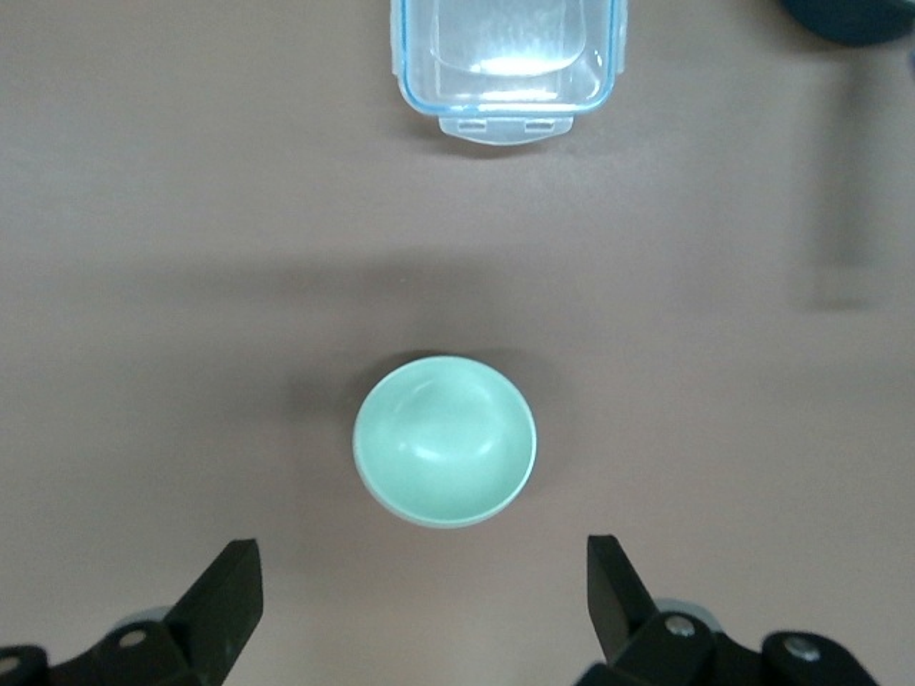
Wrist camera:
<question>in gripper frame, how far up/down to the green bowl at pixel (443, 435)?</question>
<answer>You'd move 2 in down.</answer>
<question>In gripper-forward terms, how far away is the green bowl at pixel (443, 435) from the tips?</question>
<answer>It's 11 in.</answer>
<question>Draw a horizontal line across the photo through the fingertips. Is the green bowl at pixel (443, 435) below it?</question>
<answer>No.</answer>
